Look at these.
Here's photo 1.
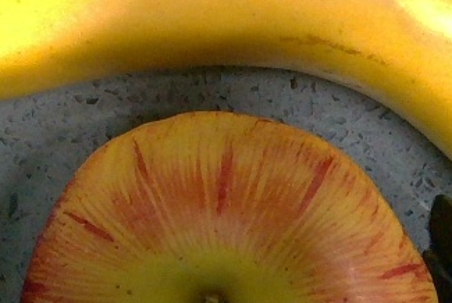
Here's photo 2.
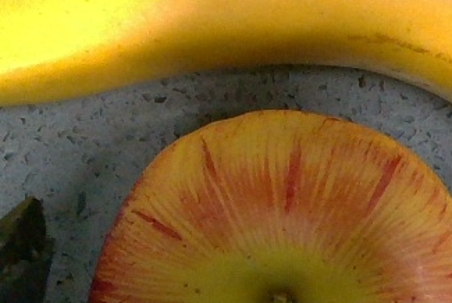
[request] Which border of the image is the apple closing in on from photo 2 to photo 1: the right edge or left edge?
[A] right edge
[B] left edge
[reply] [B]
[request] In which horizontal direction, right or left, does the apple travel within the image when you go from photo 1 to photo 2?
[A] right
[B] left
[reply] [A]
